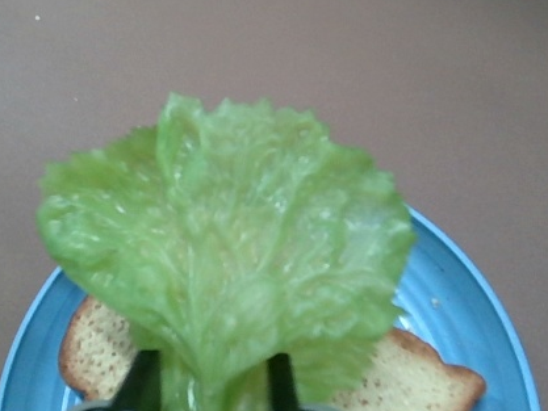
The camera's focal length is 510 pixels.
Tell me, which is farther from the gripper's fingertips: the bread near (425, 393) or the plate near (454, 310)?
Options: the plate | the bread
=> the plate
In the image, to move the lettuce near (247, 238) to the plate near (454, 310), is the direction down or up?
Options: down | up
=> down
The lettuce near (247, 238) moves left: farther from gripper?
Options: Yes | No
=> No
